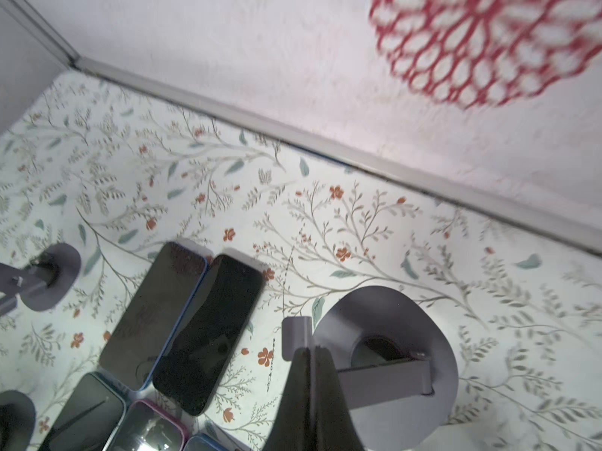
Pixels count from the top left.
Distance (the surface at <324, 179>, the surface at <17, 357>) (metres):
0.429
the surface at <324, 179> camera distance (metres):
0.328
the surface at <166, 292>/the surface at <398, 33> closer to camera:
surface at <398, 33>
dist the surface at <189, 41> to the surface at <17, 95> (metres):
0.451
